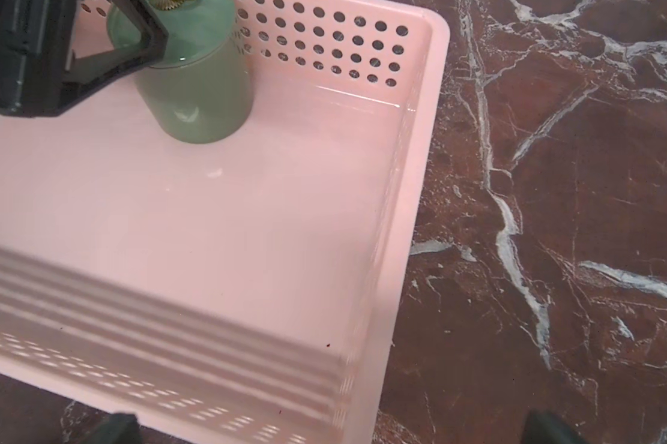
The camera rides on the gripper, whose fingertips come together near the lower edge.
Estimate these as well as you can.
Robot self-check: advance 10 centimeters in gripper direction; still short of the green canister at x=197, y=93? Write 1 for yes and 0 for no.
1
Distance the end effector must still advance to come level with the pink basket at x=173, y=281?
15.7 centimeters
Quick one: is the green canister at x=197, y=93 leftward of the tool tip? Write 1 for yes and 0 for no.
1
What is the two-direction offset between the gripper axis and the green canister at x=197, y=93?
Left by 8.9 centimeters and up by 2.8 centimeters
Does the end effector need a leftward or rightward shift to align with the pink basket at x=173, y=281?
Left
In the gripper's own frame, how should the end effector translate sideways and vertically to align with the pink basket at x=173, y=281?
Left by 10.6 centimeters and down by 7.7 centimeters
